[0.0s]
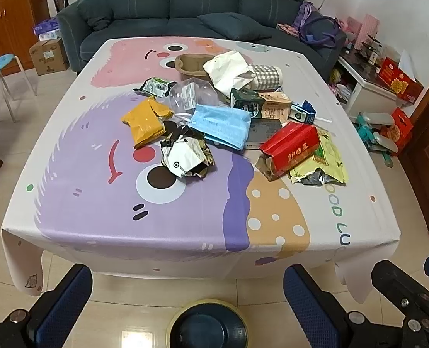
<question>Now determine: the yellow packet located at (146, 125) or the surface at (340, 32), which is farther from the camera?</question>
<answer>The surface at (340, 32)</answer>
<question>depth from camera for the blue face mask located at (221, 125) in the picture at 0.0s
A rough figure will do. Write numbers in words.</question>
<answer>Three hundred fifty millimetres</answer>
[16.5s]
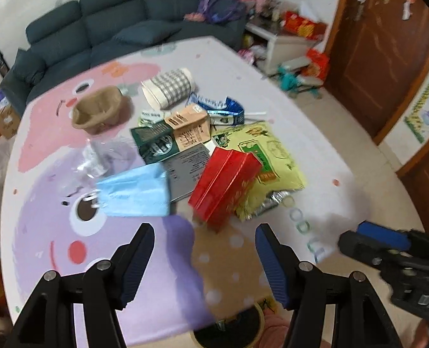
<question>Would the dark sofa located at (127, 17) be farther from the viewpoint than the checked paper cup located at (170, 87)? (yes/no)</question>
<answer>Yes</answer>
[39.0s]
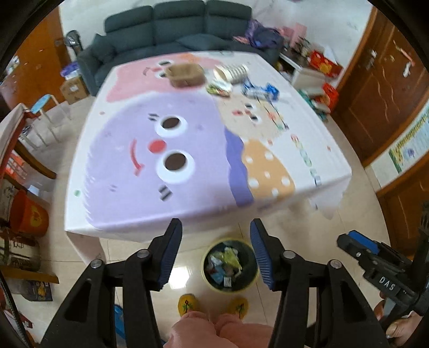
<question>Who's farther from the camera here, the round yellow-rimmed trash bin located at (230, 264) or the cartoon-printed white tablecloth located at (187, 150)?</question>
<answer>The round yellow-rimmed trash bin</answer>
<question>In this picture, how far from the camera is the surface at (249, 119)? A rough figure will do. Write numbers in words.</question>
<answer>Three hundred forty-nine millimetres</answer>
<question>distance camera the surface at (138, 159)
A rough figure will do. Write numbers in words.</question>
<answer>Two hundred seventy-nine millimetres</answer>
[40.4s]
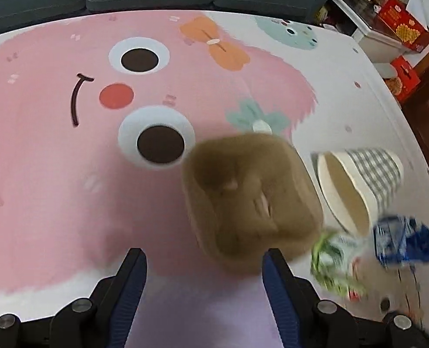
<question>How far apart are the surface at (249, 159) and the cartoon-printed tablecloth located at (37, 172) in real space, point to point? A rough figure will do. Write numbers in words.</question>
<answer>One hundred seventy-six millimetres</answer>
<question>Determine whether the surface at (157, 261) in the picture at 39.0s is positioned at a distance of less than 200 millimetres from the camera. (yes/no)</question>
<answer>Yes</answer>
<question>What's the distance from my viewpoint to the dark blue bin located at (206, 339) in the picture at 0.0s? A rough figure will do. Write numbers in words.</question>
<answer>Seven hundred seventeen millimetres</answer>
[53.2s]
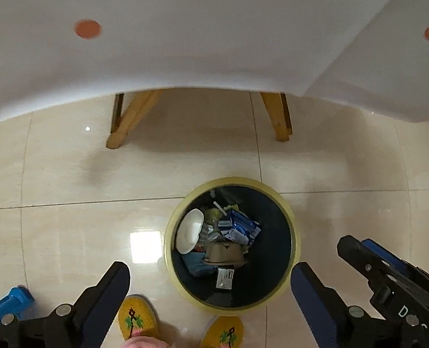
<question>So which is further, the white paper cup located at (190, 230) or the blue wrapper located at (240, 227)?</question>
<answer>The blue wrapper</answer>
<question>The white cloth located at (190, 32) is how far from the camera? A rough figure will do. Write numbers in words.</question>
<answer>Eighty-six millimetres</answer>
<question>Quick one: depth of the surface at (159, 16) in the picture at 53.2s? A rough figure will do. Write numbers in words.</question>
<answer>Seventy-four millimetres</answer>
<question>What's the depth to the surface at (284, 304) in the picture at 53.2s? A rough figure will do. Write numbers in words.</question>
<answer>Five hundred sixty-seven millimetres</answer>
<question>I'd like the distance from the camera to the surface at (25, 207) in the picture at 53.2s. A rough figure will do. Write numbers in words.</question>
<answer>Five hundred fourteen millimetres</answer>
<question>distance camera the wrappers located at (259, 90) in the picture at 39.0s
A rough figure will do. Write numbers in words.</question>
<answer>Three hundred sixty-six millimetres</answer>
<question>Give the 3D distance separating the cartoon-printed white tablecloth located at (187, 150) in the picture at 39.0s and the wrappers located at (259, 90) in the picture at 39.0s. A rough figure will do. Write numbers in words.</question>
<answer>Two hundred fifty millimetres</answer>
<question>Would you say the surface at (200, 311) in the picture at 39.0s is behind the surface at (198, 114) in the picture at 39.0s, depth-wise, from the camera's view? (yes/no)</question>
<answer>Yes</answer>
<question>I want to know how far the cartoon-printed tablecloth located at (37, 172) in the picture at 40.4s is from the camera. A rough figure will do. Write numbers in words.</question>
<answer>One hundred eighty-nine millimetres</answer>
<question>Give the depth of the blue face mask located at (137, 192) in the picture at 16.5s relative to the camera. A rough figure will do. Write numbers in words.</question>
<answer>Two hundred twelve millimetres</answer>
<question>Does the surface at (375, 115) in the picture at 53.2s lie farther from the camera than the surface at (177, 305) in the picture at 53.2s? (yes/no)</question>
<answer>Yes</answer>
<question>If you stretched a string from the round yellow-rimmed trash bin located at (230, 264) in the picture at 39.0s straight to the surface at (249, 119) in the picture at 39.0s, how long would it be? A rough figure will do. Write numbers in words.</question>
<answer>Six hundred sixty-two millimetres</answer>
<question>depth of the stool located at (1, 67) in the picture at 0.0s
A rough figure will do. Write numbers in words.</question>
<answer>Nine hundred eighty-three millimetres</answer>
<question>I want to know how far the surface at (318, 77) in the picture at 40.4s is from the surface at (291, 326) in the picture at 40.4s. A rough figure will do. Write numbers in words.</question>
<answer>Three hundred forty-two millimetres</answer>
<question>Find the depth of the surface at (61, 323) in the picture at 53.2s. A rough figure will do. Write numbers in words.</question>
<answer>Fifty-two millimetres</answer>
